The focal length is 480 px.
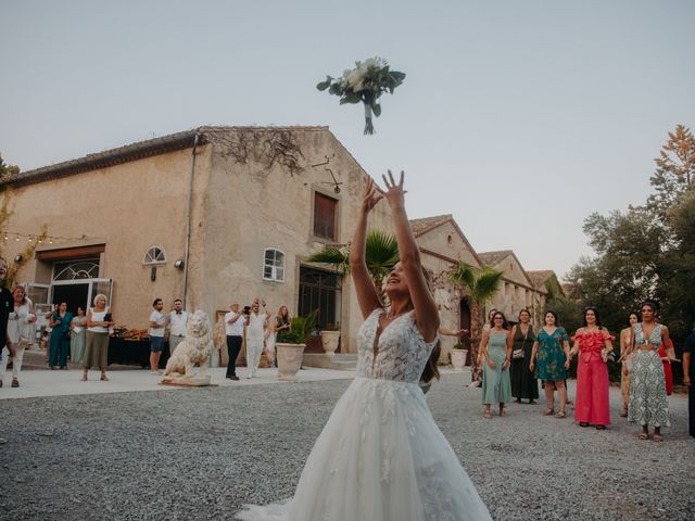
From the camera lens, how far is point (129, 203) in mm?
16141

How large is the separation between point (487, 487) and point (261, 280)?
12.6 metres

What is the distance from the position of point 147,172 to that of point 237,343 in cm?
776

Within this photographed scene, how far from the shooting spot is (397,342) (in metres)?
2.20

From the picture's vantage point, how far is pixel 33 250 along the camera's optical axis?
18.7 meters

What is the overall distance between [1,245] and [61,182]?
15.7ft

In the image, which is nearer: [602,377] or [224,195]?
[602,377]

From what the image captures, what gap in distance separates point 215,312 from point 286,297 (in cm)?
293

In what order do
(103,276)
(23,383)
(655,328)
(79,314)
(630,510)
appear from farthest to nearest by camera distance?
(103,276) → (79,314) → (23,383) → (655,328) → (630,510)

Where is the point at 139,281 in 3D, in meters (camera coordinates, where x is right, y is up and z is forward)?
(-6.61, -0.67, 15.25)

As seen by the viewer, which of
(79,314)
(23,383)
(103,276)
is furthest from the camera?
(103,276)

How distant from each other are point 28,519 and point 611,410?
1024 cm

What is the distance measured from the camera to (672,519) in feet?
11.4

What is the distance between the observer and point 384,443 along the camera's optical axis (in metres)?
2.05

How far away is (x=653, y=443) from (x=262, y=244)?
12.3 meters

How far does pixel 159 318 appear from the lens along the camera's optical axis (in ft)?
39.9

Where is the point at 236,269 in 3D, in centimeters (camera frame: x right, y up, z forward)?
(-353, -29, 1520)

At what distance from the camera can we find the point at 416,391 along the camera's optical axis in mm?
2229

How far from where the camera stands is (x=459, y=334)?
502 cm

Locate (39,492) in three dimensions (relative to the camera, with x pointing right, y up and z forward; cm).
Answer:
(-224, -169, 349)

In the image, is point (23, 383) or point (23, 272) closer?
point (23, 383)

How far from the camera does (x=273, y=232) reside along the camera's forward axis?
655 inches

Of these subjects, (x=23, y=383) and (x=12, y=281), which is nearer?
(x=23, y=383)
